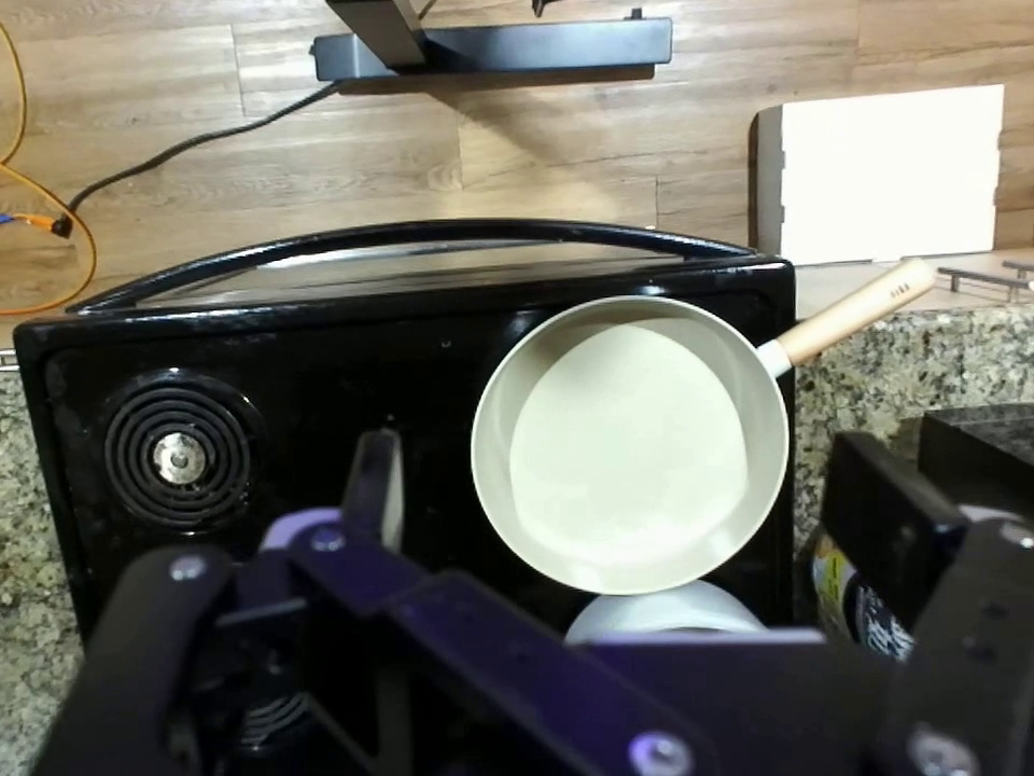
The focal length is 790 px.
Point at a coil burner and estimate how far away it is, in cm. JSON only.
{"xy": [180, 458], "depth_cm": 78.5}
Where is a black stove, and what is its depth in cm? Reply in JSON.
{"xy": [357, 365], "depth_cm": 76.8}
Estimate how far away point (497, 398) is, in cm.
74.2
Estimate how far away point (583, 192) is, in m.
1.59
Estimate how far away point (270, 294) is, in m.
0.80
